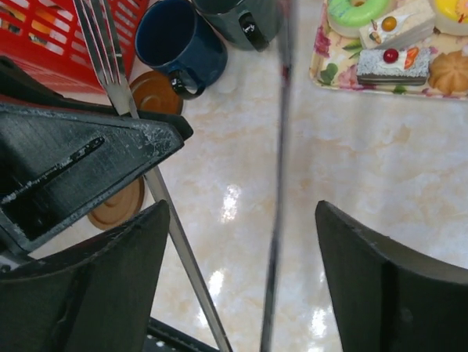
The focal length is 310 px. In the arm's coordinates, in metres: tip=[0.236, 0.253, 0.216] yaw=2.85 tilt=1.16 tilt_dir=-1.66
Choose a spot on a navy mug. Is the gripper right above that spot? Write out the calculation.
Navy mug: at (176, 42)
Going straight down, the gripper lands at: (323, 227)
Offset right in the image ≈ -0.173 m
Offset up in the image ≈ 0.245 m
Image right, in the arm's axes = (cos(yaw), sin(yaw)) = (cos(2.85), sin(2.85)) = (-0.958, 0.287)
Image up, in the arm's axes = (-sin(yaw), cos(yaw)) = (-0.287, -0.958)
Move = offset right × image right + offset up × image up = -0.173 × (-0.958, 0.287) + 0.245 × (-0.287, -0.958) = (0.095, -0.284) m
Goal = tip + move = (0.236, 0.253) + (0.095, -0.284) = (0.331, -0.031) m
Distance to move = √(0.095² + (-0.284)²) = 0.299 m
Lined up (within 0.02 m)? 0.299 ≥ 0.02, so no
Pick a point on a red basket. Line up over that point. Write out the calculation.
Red basket: at (41, 34)
Going straight down, the gripper lands at: (323, 227)
Offset right in the image ≈ -0.271 m
Offset up in the image ≈ 0.210 m
Image right, in the arm's axes = (cos(yaw), sin(yaw)) = (cos(2.85), sin(2.85)) = (-0.958, 0.287)
Image up, in the arm's axes = (-sin(yaw), cos(yaw)) = (-0.287, -0.958)
Move = offset right × image right + offset up × image up = -0.271 × (-0.958, 0.287) + 0.210 × (-0.287, -0.958) = (0.199, -0.279) m
Goal = tip + move = (0.236, 0.253) + (0.199, -0.279) = (0.435, -0.026) m
Distance to move = √(0.199² + (-0.279)²) = 0.343 m
Lined up before moving (within 0.02 m)? 0.343 ≥ 0.02, so no
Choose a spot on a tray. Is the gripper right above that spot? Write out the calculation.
Tray: at (333, 67)
Going straight down, the gripper lands at: (323, 227)
Offset right in the image ≈ 0.023 m
Offset up in the image ≈ 0.179 m
Image right, in the arm's axes = (cos(yaw), sin(yaw)) = (cos(2.85), sin(2.85)) = (-0.958, 0.287)
Image up, in the arm's axes = (-sin(yaw), cos(yaw)) = (-0.287, -0.958)
Move = offset right × image right + offset up × image up = 0.023 × (-0.958, 0.287) + 0.179 × (-0.287, -0.958) = (-0.073, -0.165) m
Goal = tip + move = (0.236, 0.253) + (-0.073, -0.165) = (0.163, 0.088) m
Distance to move = √((-0.073)² + (-0.165)²) = 0.180 m
Lined up (within 0.02 m)? 0.180 ≥ 0.02, so no
